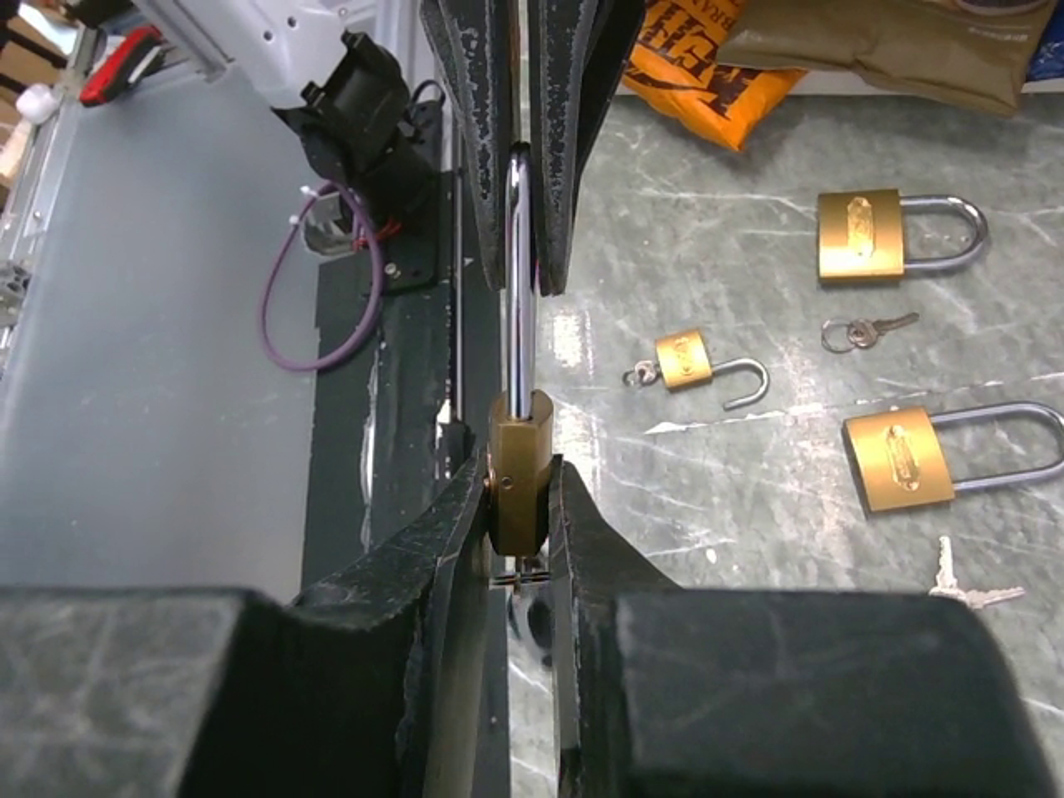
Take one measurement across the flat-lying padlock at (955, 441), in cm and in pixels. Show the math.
Real size ≈ 4.7 cm
Endpoints: (951, 412), (963, 491)
Size in the image = √((963 − 951)² + (491 − 412)²) = 80 px
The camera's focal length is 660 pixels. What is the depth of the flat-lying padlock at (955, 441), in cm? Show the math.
Distance = focal length × real size / size in the image = 660 × 4.7 / 80 = 38.8 cm
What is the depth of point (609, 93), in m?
0.146
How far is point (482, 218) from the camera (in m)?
0.122
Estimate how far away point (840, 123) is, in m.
0.479
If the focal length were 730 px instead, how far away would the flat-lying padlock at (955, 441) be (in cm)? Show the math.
Distance = focal length × real size / size in the image = 730 × 4.7 / 80 = 42.9 cm
